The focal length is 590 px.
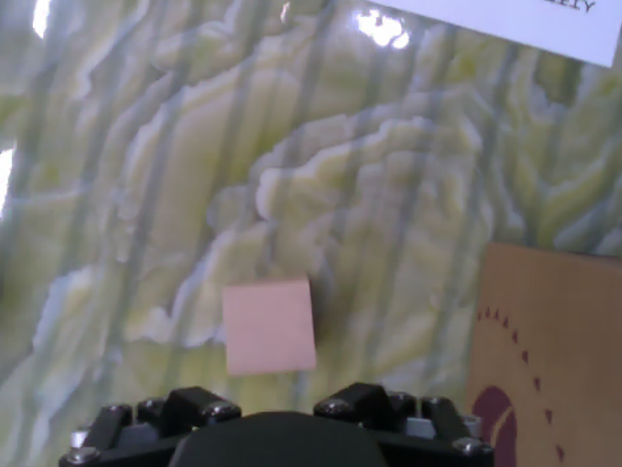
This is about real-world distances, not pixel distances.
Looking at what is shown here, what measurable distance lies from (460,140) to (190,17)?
7.24 inches

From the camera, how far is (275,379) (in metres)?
0.37

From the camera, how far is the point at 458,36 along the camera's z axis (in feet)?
1.22

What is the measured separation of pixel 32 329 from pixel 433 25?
311mm

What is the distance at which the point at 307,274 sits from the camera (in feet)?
1.21

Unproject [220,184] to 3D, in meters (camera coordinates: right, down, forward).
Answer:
(-0.056, -0.030, 0.366)

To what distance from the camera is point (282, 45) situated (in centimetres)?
36.7

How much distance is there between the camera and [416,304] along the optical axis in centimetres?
37.4

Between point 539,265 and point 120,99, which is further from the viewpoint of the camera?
point 120,99

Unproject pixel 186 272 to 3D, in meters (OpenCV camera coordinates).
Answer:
(-0.078, 0.024, 0.366)

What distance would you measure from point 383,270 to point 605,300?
0.513 ft

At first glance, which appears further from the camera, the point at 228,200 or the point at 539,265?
the point at 228,200

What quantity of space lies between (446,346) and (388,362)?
0.04 metres

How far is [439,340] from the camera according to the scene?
1.232 ft

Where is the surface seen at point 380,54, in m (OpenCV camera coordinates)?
(0.043, -0.111, 0.370)

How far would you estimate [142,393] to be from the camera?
14.40 inches

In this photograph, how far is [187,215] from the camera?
365mm

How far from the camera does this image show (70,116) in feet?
1.18

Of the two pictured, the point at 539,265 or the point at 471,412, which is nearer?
the point at 539,265

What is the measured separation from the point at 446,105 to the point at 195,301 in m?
0.20

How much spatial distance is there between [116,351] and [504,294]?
0.23 m
